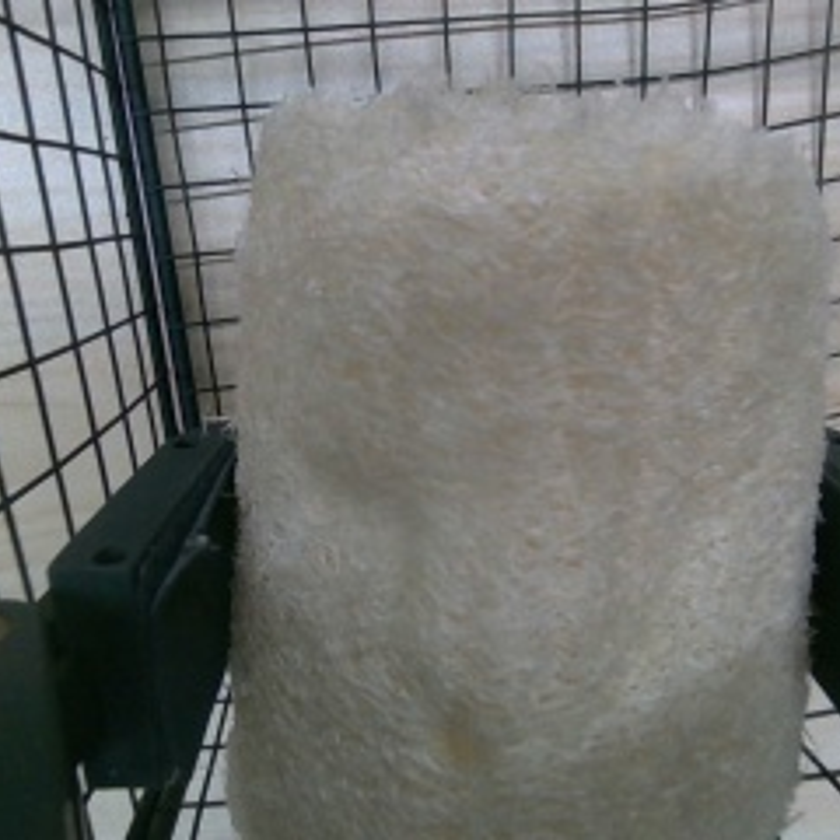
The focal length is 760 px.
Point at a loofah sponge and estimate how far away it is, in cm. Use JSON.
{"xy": [537, 260], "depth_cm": 6.3}
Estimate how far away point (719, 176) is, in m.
0.07
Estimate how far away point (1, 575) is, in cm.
15.9
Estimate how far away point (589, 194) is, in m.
0.06
